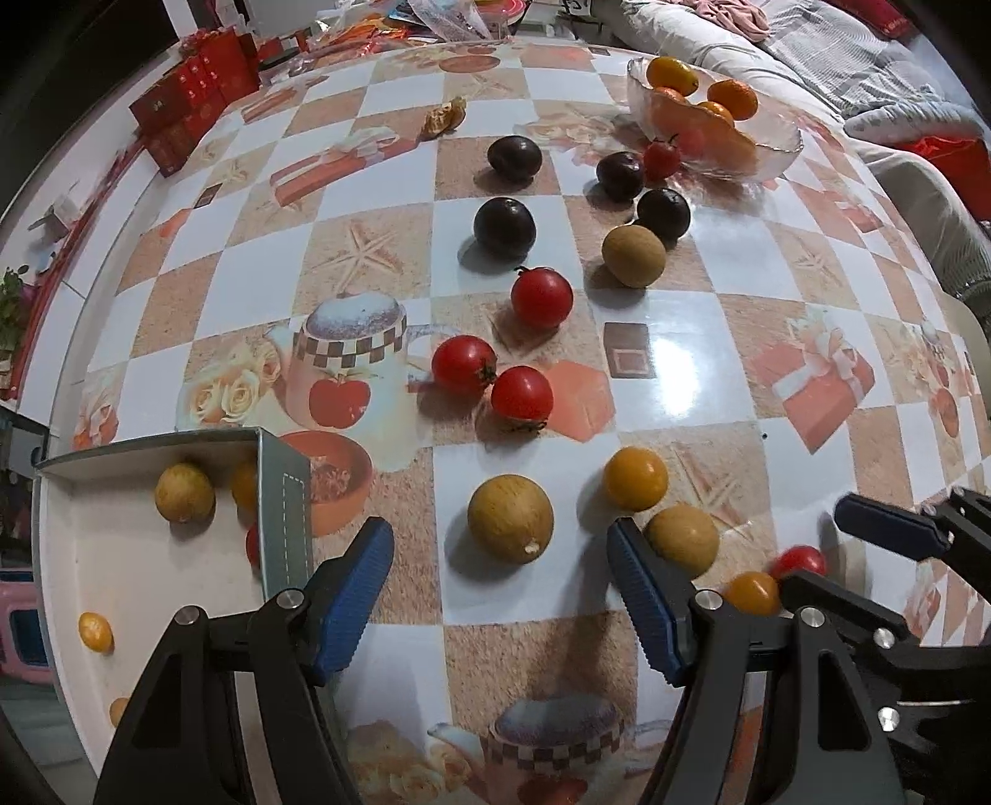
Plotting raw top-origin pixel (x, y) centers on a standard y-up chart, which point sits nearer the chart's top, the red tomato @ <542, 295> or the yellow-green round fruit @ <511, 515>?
the yellow-green round fruit

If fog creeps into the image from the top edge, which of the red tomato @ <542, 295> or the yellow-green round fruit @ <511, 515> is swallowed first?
the red tomato

